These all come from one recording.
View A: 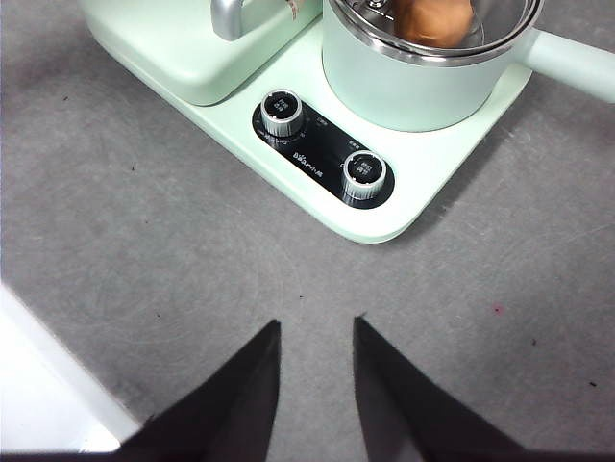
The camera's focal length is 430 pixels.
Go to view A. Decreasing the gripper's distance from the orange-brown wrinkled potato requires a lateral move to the right.
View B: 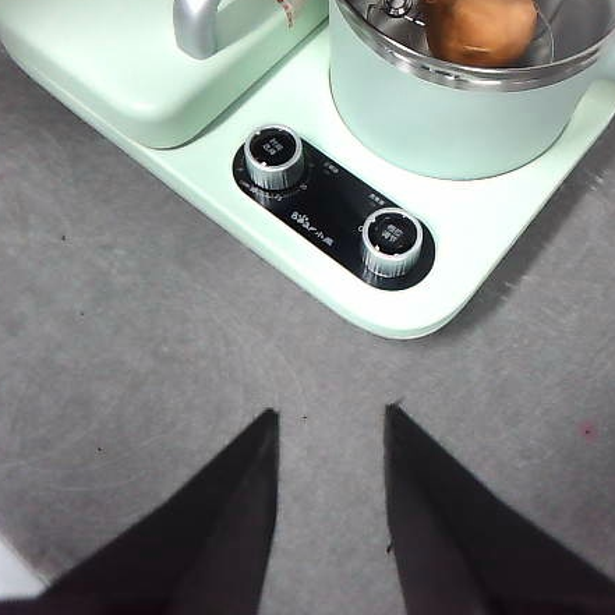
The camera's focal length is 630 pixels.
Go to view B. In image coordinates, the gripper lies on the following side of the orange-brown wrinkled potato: left.
